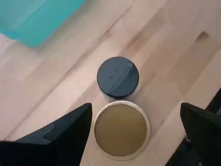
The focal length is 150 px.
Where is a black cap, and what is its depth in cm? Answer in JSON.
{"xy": [118, 77], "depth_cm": 15.6}
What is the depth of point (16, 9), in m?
0.279
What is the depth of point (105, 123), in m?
0.152
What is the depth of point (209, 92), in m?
0.275
